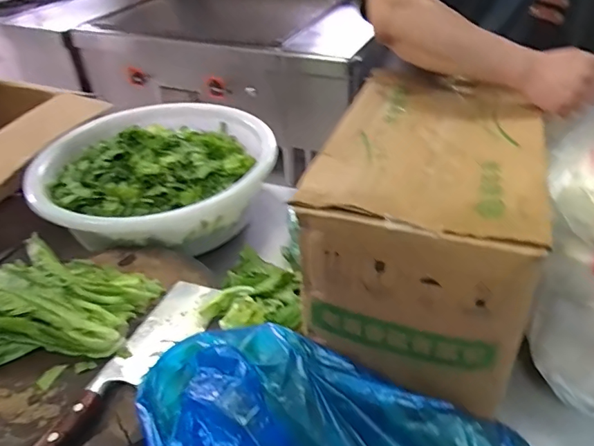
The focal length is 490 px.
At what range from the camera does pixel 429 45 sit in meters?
0.75

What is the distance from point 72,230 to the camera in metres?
0.87

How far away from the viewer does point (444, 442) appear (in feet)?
1.78

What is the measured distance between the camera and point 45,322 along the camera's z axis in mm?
717

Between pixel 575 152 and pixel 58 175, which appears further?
pixel 58 175

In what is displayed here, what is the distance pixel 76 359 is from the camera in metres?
0.71

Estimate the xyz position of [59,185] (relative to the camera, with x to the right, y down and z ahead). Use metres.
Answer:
(-0.450, -0.070, 0.970)

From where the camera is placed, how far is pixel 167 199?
95.7cm

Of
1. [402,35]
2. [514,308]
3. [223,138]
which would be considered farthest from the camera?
[223,138]

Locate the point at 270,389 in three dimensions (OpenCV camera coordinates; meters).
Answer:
(-0.031, 0.195, 0.582)

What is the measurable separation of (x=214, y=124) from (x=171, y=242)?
37.0 centimetres

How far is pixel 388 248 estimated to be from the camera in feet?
1.73

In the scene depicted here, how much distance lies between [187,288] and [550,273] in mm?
539

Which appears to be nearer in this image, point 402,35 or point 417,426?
point 417,426

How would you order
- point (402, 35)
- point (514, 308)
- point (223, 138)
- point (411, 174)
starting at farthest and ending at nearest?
point (223, 138)
point (402, 35)
point (411, 174)
point (514, 308)

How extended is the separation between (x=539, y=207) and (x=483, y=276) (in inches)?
4.27

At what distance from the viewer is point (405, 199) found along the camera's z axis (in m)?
0.57

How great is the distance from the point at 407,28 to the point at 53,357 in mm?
701

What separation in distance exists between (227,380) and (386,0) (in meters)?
0.59

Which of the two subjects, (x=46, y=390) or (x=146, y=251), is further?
(x=146, y=251)

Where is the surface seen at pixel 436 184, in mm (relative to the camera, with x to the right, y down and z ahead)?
(170, -47, 591)

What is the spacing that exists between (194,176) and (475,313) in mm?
644

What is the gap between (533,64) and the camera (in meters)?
0.69
